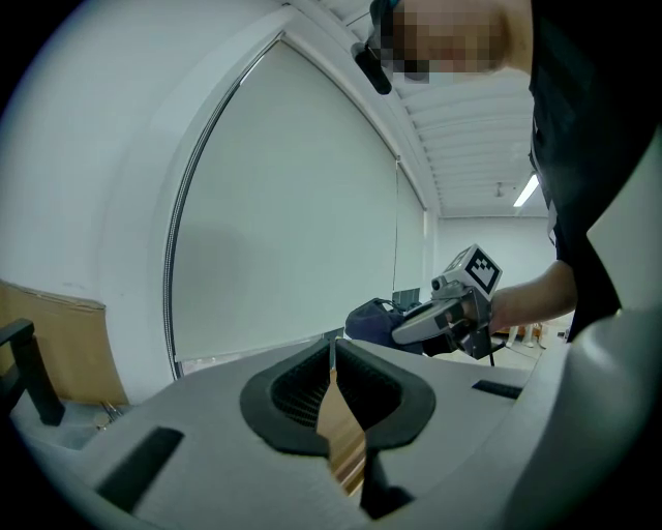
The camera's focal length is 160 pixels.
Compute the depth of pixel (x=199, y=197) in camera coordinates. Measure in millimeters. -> 394
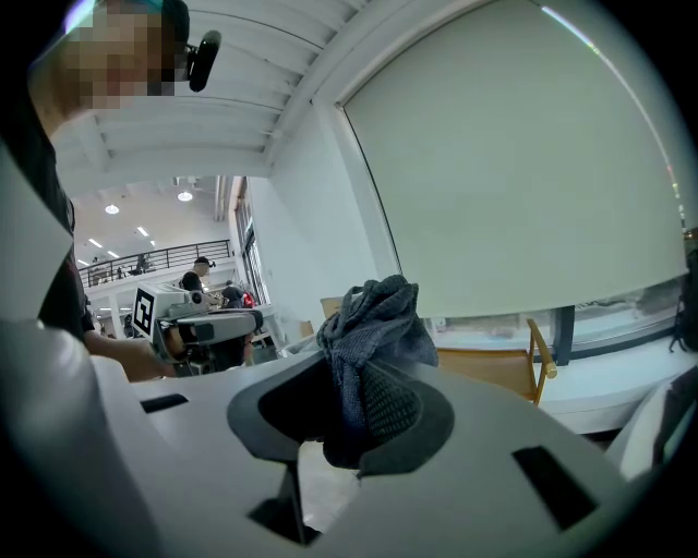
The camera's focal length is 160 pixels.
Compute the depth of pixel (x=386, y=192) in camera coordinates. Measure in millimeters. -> 1039
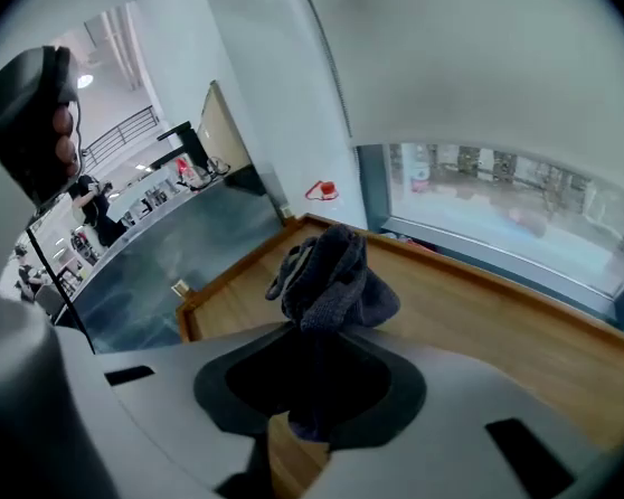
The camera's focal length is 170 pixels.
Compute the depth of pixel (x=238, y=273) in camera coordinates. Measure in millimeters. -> 268
